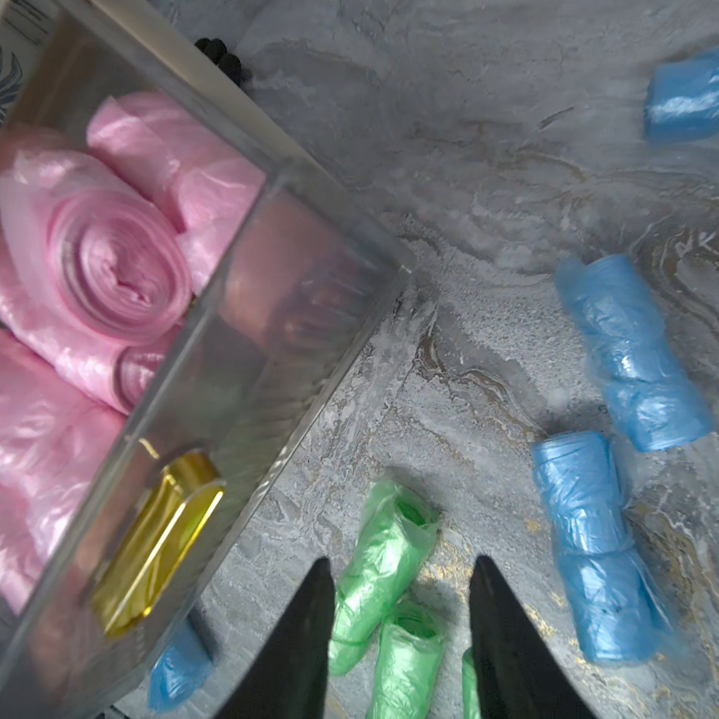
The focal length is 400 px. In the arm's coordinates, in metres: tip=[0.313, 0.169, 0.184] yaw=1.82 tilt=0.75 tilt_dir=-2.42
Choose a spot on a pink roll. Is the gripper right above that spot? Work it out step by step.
Pink roll: pixel (97, 258)
Where the gripper would land: (515, 491)
Gap right in the picture ~ -0.073 m
Gap up in the picture ~ 0.073 m
Picture right, in the arm's axes = (cos(yaw), sin(yaw)) = (cos(1.82), sin(1.82)) = (-0.247, 0.969)
Picture up, in the arm's axes = (-sin(yaw), cos(yaw)) = (-0.969, -0.247)
Move = gap right * picture right + gap up * picture up = -0.073 * (-0.247, 0.969) + 0.073 * (-0.969, -0.247) = (-0.053, -0.089) m
Target = tip + move = (0.313, 0.169) + (-0.053, -0.089) = (0.260, 0.080) m
Distance to move = sqrt((-0.053)**2 + (-0.089)**2) = 0.104 m
Lined up (within 0.02 m)? 0.104 >= 0.02, so no
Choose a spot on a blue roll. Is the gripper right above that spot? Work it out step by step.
Blue roll: pixel (656, 405)
Where the gripper would land: (515, 491)
Gap right in the picture ~ 0.076 m
Gap up in the picture ~ 0.047 m
Picture right, in the arm's axes = (cos(yaw), sin(yaw)) = (cos(1.82), sin(1.82)) = (-0.247, 0.969)
Picture up, in the arm's axes = (-sin(yaw), cos(yaw)) = (-0.969, -0.247)
Move = gap right * picture right + gap up * picture up = 0.076 * (-0.247, 0.969) + 0.047 * (-0.969, -0.247) = (-0.064, 0.062) m
Target = tip + move = (0.313, 0.169) + (-0.064, 0.062) = (0.249, 0.231) m
Distance to move = sqrt((-0.064)**2 + 0.062**2) = 0.089 m
Lined up (within 0.02 m)? 0.089 >= 0.02, so no
